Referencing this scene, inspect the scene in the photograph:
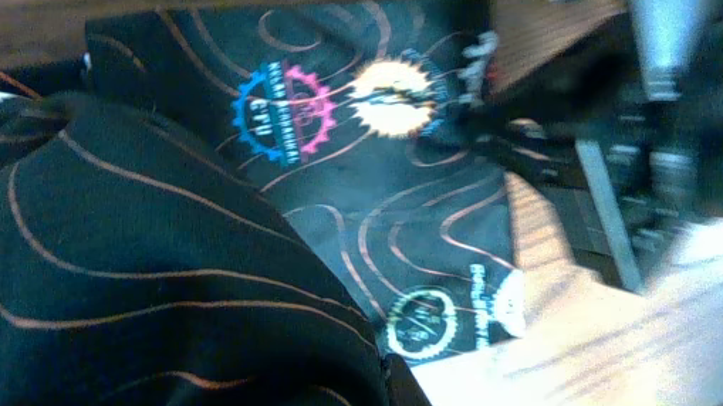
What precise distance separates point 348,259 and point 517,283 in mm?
102

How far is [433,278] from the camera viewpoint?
246 millimetres

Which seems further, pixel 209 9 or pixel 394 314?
pixel 394 314

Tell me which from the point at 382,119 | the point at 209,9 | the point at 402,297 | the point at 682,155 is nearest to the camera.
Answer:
the point at 682,155

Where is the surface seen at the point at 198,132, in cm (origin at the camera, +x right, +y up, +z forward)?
(-6.7, 2.9, 18.9)

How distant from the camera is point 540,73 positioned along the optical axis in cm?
15.7

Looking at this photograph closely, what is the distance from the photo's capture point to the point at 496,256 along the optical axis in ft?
0.836

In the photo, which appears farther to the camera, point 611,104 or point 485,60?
point 485,60

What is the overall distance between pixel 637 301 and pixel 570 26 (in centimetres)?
17.8

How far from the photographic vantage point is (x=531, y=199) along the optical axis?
260mm

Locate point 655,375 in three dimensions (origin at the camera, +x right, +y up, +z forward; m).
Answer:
(0.201, -0.118, 0.309)

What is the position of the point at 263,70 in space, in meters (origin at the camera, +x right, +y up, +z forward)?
(-0.041, 0.056, 0.195)

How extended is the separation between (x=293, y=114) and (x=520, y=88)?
94 mm

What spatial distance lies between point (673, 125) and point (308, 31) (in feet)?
0.464

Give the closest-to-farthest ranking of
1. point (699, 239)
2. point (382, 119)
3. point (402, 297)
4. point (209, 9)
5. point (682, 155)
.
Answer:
point (682, 155)
point (209, 9)
point (382, 119)
point (402, 297)
point (699, 239)

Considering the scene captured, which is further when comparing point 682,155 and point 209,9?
point 209,9

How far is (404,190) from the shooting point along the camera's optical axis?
0.759 ft

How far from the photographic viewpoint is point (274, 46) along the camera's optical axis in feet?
0.640

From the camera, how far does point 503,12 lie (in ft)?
0.781

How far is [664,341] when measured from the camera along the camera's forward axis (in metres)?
0.306

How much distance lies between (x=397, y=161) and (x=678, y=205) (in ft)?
0.394

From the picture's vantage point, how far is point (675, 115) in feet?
0.414
